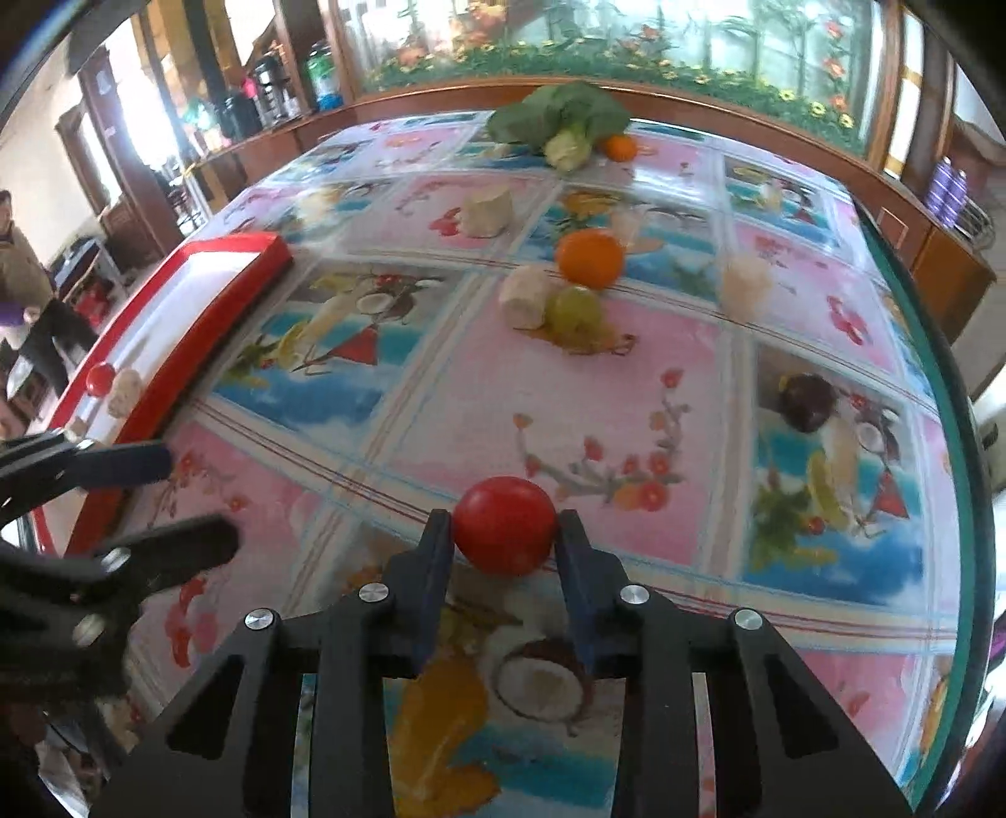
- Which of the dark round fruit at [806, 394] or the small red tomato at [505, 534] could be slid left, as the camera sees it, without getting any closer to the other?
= the small red tomato
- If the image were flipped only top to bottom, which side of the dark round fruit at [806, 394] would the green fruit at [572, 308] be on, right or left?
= left
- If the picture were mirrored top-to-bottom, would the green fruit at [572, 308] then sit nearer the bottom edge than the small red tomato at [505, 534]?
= yes
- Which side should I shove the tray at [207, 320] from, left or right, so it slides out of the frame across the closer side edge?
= right
